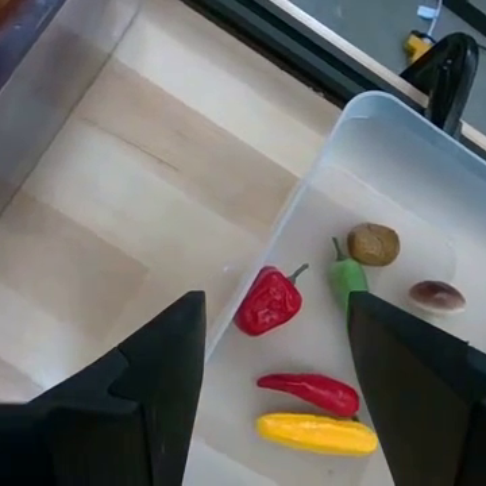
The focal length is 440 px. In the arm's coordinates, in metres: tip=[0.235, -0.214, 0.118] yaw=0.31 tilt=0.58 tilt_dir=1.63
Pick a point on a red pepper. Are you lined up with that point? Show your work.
Red pepper: pixel (270, 304)
Going straight down, the gripper lands at: (230, 319)
Error right in the image ≈ 0.018 m
Error up in the image ≈ 0.007 m
Image right, in the arm's axes = (cos(yaw), sin(yaw)) = (cos(0.31), sin(0.31)) = (0.952, 0.305)
Image up, in the arm's axes = (-sin(yaw), cos(yaw)) = (-0.305, 0.952)
Move = error right * image right + error up * image up = 0.018 * (0.952, 0.305) + 0.007 * (-0.305, 0.952) = (0.015, 0.012) m
Goal = tip + move = (0.235, -0.214) + (0.015, 0.012) = (0.250, -0.202) m
Length of the move = sqrt(0.015^2 + 0.012^2) = 0.019 m
Lined up (within 0.02 m)? 0.019 < 0.02, so yes
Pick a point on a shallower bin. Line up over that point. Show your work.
Shallower bin: pixel (397, 176)
Going straight down, the gripper lands at: (230, 319)
Error right in the image ≈ 0.093 m
Error up in the image ≈ 0.080 m
Image right, in the arm's axes = (cos(yaw), sin(yaw)) = (cos(0.31), sin(0.31)) = (0.952, 0.305)
Image up, in the arm's axes = (-sin(yaw), cos(yaw)) = (-0.305, 0.952)
Move = error right * image right + error up * image up = 0.093 * (0.952, 0.305) + 0.080 * (-0.305, 0.952) = (0.064, 0.105) m
Goal = tip + move = (0.235, -0.214) + (0.064, 0.105) = (0.299, -0.109) m
Length of the move = sqrt(0.064^2 + 0.105^2) = 0.123 m
Lined up already (within 0.02 m)? 0.123 >= 0.02, so no
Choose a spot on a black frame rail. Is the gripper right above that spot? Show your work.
Black frame rail: pixel (253, 19)
Going straight down, the gripper lands at: (230, 319)
Error right in the image ≈ 0.009 m
Error up in the image ≈ 0.164 m
Image right, in the arm's axes = (cos(yaw), sin(yaw)) = (cos(0.31), sin(0.31)) = (0.952, 0.305)
Image up, in the arm's axes = (-sin(yaw), cos(yaw)) = (-0.305, 0.952)
Move = error right * image right + error up * image up = 0.009 * (0.952, 0.305) + 0.164 * (-0.305, 0.952) = (-0.041, 0.159) m
Goal = tip + move = (0.235, -0.214) + (-0.041, 0.159) = (0.194, -0.055) m
Length of the move = sqrt((-0.041)^2 + 0.159^2) = 0.164 m
Lined up (within 0.02 m)? 0.164 >= 0.02, so no
